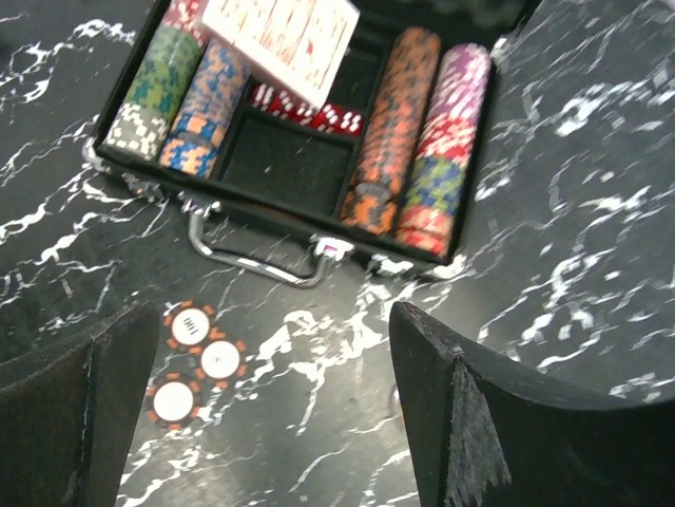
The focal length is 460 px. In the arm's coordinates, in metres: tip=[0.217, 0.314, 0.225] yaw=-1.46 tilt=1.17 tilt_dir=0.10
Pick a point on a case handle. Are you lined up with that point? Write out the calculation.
Case handle: pixel (332, 248)
Where the gripper would land if it went straight down: (271, 360)
Error right in the image ≈ 0.045 m
Error up in the image ≈ 0.078 m
Image right, in the arm's axes = (cos(yaw), sin(yaw)) = (cos(-1.46), sin(-1.46)) = (0.111, -0.994)
Image up, in the arm's axes = (-sin(yaw), cos(yaw)) = (0.994, 0.111)
Move = error right × image right + error up × image up = 0.045 × (0.111, -0.994) + 0.078 × (0.994, 0.111) = (0.083, -0.036) m
New position = tip + move = (0.217, 0.314) + (0.083, -0.036) = (0.300, 0.278) m
Distance to move = √(0.083² + (-0.036)²) = 0.090 m
Lined up (within 0.02 m)? 0.090 ≥ 0.02, so no
